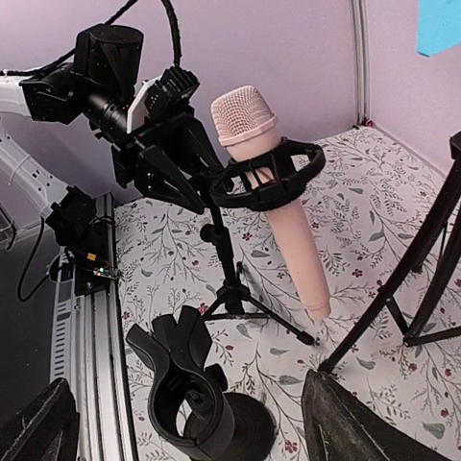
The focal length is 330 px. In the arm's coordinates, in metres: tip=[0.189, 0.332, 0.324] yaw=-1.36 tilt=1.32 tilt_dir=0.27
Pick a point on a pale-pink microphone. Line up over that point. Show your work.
Pale-pink microphone: pixel (245, 120)
Where the gripper would land: below the image
Offset right in the image ≈ 0.046 m
Offset up in the image ≈ 0.182 m
Image right, in the arm's axes = (cos(yaw), sin(yaw)) = (cos(-1.36), sin(-1.36)) = (0.209, -0.978)
Image up, in the arm's axes = (-sin(yaw), cos(yaw)) = (0.978, 0.209)
Move = offset right × image right + offset up × image up = 0.046 × (0.209, -0.978) + 0.182 × (0.978, 0.209) = (0.188, -0.007) m
New position = tip + move = (0.189, 0.332) + (0.188, -0.007) = (0.377, 0.325) m
Length of the move = √(0.188² + (-0.007)²) = 0.188 m
Lined up already (within 0.02 m)? 0.188 ≥ 0.02, so no
